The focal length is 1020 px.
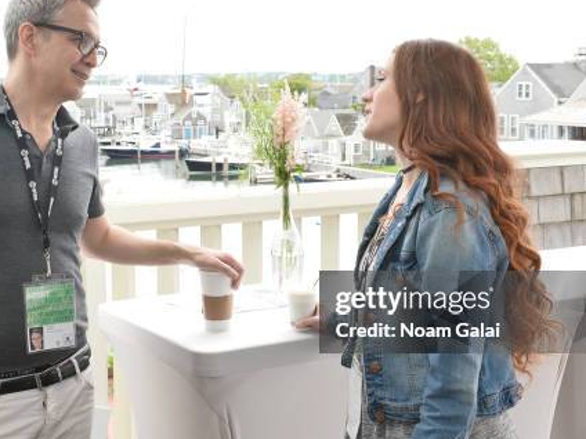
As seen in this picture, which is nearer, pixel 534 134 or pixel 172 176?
pixel 172 176

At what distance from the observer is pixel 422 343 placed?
1.91 metres

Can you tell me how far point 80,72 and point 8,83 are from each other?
0.52 ft

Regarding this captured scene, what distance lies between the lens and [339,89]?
3.74m

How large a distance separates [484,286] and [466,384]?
0.61 ft

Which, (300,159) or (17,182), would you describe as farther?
(300,159)

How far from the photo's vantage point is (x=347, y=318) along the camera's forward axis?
2290mm

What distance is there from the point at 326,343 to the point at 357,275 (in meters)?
0.33

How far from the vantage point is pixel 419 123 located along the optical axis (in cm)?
196

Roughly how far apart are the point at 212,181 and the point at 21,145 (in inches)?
48.3

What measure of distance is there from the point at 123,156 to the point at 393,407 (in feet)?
5.28

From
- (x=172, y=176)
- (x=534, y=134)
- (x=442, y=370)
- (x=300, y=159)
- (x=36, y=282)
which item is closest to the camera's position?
(x=442, y=370)

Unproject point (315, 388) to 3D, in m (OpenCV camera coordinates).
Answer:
(0.05, 0.40, 2.44)

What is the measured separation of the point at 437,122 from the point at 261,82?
1.81 metres

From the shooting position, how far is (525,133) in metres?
4.14

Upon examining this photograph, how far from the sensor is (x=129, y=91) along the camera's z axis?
132 inches

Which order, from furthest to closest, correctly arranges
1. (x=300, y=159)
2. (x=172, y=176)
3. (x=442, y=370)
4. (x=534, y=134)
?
(x=534, y=134) > (x=172, y=176) > (x=300, y=159) > (x=442, y=370)

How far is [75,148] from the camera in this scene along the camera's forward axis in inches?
91.0

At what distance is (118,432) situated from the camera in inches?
129

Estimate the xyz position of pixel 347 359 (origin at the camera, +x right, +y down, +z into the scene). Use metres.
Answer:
(0.11, 0.29, 2.12)

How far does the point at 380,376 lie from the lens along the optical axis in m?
1.96

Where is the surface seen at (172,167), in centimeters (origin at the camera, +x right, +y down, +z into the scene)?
(-40, -17, 336)

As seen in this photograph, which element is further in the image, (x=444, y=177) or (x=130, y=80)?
(x=130, y=80)
